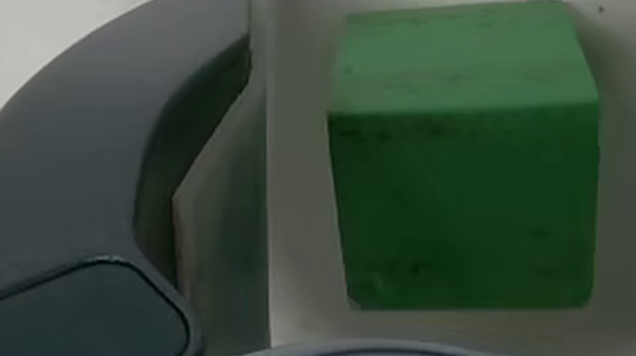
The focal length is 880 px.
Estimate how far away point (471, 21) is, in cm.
14.9
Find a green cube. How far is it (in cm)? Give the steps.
Location: (464, 155)
Opposite edges: (332, 158), (599, 153)
Size in the image = √((599 - 332)² + (158 - 153)²) = 267 px
Real size ≈ 3.7 cm
Depth = focal length · real size / size in the image = 880 · 3.7 / 267 = 12.2 cm
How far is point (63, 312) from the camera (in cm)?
7.2
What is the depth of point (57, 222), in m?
0.080
